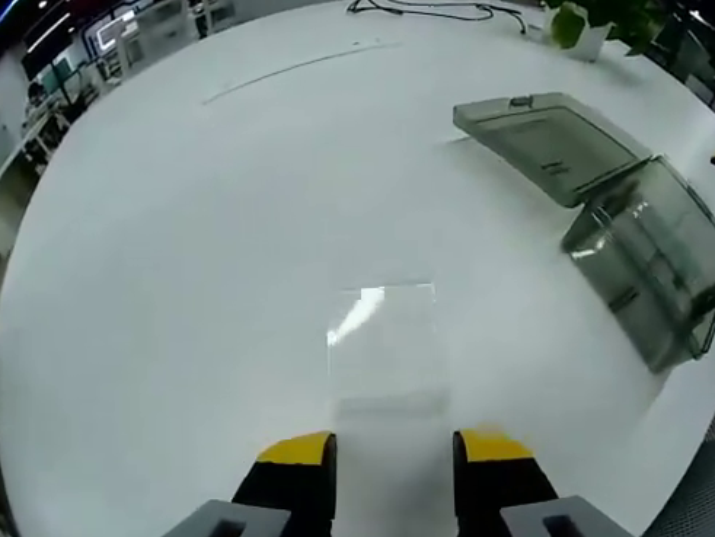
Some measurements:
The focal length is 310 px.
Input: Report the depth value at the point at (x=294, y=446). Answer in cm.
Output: Around 9.2 centimetres
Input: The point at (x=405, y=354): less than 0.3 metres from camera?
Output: Yes
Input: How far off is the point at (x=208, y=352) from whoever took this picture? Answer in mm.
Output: Around 152 millimetres
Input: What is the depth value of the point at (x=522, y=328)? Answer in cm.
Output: Around 14.4 centimetres
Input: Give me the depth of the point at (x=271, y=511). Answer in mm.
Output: Around 59 millimetres
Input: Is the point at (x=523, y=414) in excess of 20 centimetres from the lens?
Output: No
